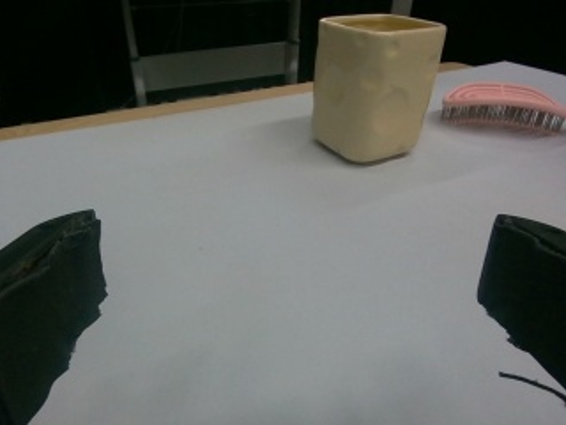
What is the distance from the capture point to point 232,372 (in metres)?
0.18

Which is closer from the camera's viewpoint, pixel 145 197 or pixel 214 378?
pixel 214 378

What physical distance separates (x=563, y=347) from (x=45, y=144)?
423mm

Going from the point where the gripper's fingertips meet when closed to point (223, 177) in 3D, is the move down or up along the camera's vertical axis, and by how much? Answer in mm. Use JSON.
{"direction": "up", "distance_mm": 37}

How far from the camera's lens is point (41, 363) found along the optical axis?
0.06 m

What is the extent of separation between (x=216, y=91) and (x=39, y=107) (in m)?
0.80

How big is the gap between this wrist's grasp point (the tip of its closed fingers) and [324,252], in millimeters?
141

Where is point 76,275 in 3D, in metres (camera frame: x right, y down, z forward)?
(-0.042, 0.013, 0.075)

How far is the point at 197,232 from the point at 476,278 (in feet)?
0.59

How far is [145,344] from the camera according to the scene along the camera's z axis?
188 millimetres

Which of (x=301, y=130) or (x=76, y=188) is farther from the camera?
(x=301, y=130)

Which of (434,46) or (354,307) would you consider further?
(434,46)

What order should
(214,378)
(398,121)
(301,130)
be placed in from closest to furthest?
1. (214,378)
2. (398,121)
3. (301,130)

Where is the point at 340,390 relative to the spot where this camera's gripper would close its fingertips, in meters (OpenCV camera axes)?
(0.025, 0.072, 0.061)

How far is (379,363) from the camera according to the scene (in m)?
0.19

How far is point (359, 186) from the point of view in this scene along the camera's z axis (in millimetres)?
322

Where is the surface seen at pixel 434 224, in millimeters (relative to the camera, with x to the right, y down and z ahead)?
(107, 8, 283)

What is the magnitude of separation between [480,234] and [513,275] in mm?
209

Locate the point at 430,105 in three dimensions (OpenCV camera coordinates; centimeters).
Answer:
(18.3, -13.4, 49.2)

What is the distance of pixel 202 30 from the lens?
1.72 m

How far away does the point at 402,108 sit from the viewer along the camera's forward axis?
1.076 ft

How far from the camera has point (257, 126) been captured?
0.42m

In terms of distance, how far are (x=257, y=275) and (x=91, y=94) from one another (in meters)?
1.64

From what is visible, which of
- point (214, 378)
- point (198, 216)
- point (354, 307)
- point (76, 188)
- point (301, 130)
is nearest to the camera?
point (214, 378)

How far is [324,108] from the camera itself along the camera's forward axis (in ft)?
1.15

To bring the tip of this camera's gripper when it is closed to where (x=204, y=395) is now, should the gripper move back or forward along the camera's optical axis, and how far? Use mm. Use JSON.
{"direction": "forward", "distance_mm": 54}

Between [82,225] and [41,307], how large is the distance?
19mm
